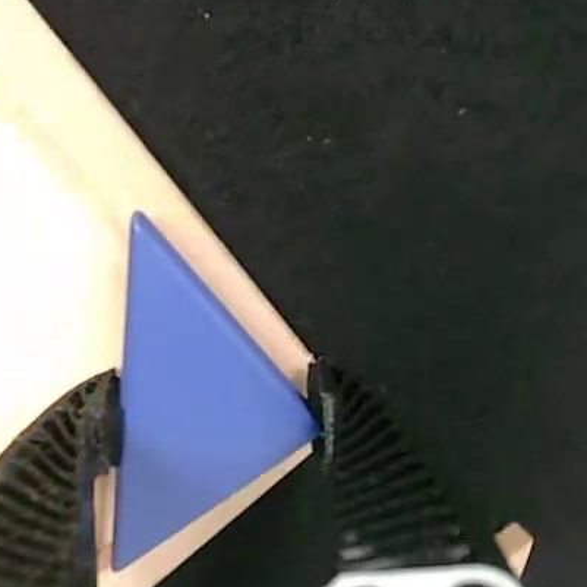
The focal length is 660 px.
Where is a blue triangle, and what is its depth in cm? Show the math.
Position in the image: (215, 416)
Edge pixels: (120, 390), (301, 399)
Span in the image = sqrt((301 - 120)^2 + (399 - 390)^2) = 181 px
Physical span ≈ 3.4 cm
Distance from the camera = focal length * physical span / span in the image = 660 * 3.4 / 181 = 12.4 cm
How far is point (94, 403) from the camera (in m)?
0.116
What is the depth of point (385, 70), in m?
0.132
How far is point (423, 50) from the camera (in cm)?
13.3
